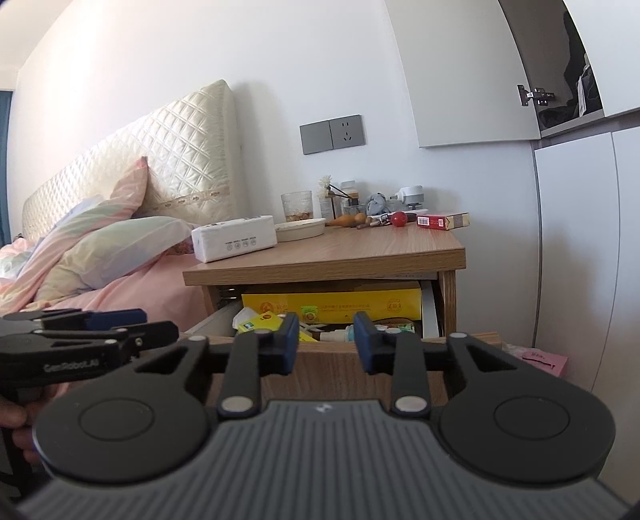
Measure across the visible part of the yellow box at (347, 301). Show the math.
True span: about 26.8 cm
Edge pixels: (246, 306), (421, 298)
Span in pixels = sqrt((421 - 246)^2 + (306 - 298)^2) = 175 px
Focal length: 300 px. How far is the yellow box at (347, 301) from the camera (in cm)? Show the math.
Distance from the camera = focal length * true span / span in pixels = 300 * 26.8 / 175 = 45.9 cm
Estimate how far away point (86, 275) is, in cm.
43.1
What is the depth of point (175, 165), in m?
0.762
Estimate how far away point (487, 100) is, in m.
0.626
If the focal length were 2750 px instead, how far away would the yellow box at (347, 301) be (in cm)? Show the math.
Distance from the camera = focal length * true span / span in pixels = 2750 * 26.8 / 175 = 421.1 cm
